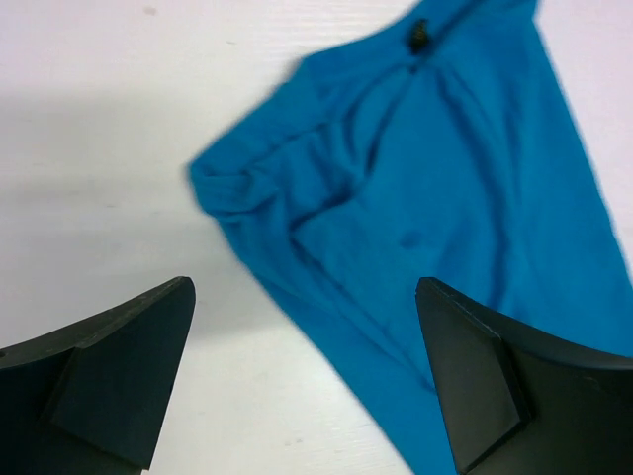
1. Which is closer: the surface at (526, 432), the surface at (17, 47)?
the surface at (526, 432)
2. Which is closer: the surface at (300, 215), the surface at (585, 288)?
the surface at (300, 215)
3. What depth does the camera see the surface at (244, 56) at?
about 223mm
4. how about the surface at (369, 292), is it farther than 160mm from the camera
yes
